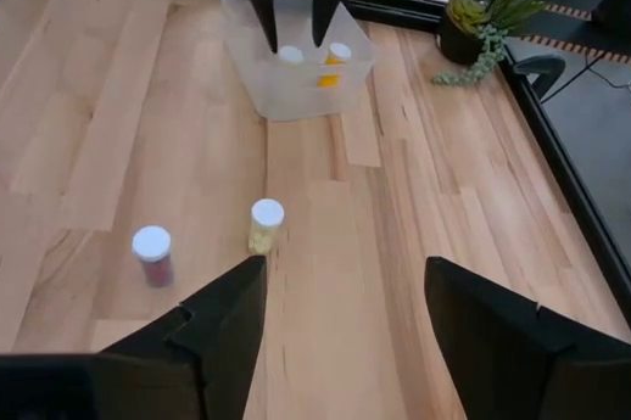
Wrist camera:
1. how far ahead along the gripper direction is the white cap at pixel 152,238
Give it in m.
Estimated 0.165 m.
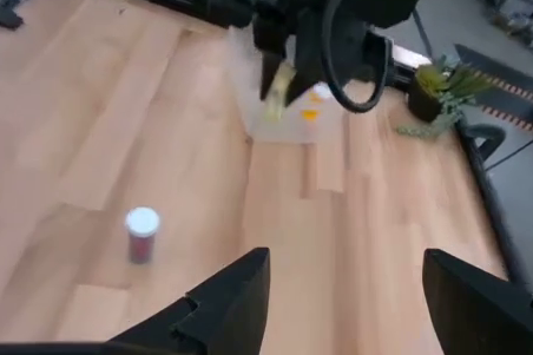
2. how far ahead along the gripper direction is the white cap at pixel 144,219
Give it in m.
Estimated 0.202 m.
